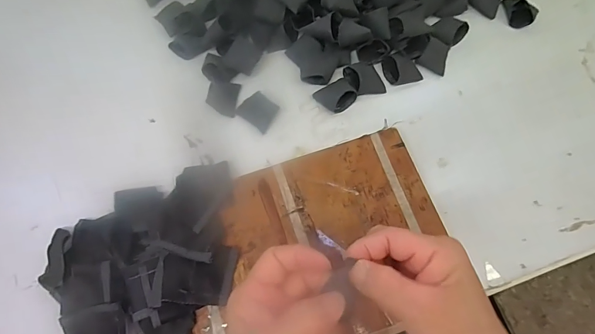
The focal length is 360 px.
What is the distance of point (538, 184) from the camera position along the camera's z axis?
0.39 m

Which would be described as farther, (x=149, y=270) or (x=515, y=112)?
(x=515, y=112)

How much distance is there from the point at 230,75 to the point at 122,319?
27.0cm

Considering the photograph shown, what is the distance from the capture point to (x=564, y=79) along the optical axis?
0.43m

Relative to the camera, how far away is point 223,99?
403 millimetres

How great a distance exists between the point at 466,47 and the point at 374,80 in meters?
0.12

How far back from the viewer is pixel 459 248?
23.0 centimetres

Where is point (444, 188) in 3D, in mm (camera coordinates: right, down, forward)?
(151, 22, 380)

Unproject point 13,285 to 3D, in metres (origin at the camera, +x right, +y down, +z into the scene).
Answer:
(-0.279, 0.117, 0.341)

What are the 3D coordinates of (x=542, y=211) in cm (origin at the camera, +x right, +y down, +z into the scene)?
(24.8, 4.5, 37.9)

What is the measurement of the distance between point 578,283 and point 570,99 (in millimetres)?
958

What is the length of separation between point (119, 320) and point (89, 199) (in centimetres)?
13.4

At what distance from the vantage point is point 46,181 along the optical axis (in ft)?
1.25

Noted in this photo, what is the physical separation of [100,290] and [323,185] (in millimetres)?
231

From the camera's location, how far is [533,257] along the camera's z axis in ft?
1.19

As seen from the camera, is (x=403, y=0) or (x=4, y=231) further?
(x=403, y=0)

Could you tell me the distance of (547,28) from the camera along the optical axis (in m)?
0.45

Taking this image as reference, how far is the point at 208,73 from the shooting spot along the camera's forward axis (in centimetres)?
40.3

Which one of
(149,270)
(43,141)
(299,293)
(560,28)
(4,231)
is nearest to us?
(299,293)

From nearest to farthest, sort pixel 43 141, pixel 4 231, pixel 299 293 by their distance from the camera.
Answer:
pixel 299 293 < pixel 4 231 < pixel 43 141

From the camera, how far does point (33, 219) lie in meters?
0.37

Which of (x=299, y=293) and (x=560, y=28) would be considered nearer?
(x=299, y=293)

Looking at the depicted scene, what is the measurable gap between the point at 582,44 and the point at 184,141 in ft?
1.58
